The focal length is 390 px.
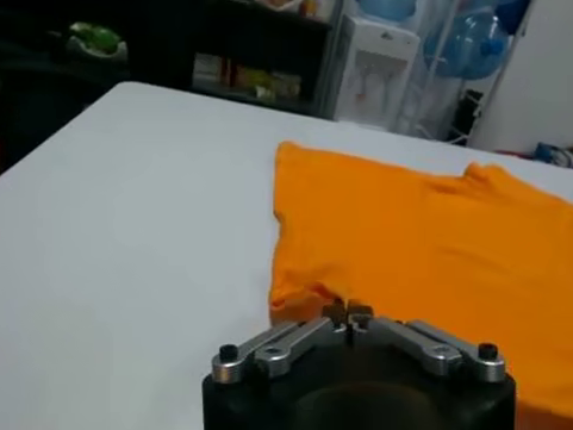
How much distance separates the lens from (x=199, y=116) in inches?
24.83

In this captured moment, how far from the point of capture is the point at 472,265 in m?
0.408

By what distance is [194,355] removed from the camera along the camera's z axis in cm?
27.6

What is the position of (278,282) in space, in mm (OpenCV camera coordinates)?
(-6, 58, 335)

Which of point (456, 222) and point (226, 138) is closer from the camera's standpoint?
point (456, 222)

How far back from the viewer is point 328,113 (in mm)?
1799

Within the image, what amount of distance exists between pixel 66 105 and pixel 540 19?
2.143m

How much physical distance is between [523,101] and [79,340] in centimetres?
246.1

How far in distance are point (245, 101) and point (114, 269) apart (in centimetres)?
156.9

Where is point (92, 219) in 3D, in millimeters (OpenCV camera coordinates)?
(-177, 4, 377)

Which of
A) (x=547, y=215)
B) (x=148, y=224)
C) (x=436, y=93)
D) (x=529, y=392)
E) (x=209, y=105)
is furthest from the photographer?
(x=436, y=93)

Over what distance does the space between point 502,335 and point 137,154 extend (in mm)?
442

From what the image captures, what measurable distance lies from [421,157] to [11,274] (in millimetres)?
584

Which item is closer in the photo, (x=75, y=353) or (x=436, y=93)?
(x=75, y=353)

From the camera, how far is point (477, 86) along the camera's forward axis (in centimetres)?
199.3

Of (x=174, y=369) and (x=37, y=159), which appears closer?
(x=174, y=369)

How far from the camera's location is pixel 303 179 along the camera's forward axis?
1.676 feet

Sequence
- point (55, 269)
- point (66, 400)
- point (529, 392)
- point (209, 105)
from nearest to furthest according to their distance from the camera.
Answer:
point (66, 400), point (529, 392), point (55, 269), point (209, 105)

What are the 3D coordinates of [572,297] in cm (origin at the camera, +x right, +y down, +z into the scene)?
(30.6, 8.8, 39.0)

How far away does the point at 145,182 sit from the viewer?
17.56 inches

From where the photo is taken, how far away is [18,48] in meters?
1.668

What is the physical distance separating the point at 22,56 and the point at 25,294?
1.711 m

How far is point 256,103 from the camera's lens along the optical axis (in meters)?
1.792
